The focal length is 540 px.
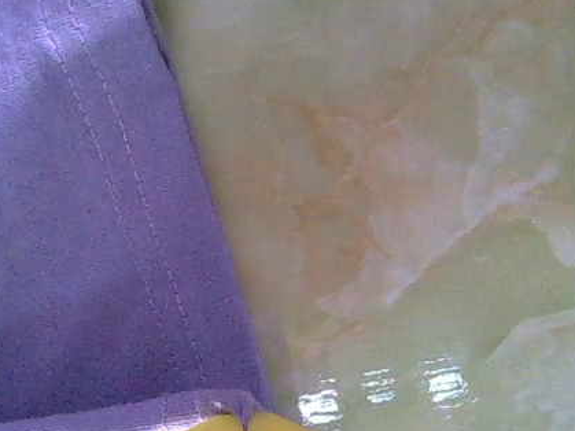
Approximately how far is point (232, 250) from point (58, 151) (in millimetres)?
44

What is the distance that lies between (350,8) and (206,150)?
0.135ft

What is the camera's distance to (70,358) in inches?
4.86

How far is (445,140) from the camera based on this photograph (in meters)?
0.12

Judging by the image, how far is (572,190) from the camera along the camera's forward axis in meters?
0.12

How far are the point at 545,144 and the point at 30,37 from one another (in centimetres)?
11.0

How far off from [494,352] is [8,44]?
12.7cm

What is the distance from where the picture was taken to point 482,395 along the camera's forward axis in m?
0.13

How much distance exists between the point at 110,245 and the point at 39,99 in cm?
3.5

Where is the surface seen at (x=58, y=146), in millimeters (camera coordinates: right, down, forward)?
(-50, -15, 114)

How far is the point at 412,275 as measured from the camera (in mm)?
122

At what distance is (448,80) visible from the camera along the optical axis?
0.372ft

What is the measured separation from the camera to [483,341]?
12.5 cm

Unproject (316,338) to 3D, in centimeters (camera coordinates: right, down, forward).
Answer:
(0.6, 2.8, 12.4)

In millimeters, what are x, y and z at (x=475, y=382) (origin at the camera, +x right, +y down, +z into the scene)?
(43, 39, 127)

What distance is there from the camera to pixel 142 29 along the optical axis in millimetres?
108

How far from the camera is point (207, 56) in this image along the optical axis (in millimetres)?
111
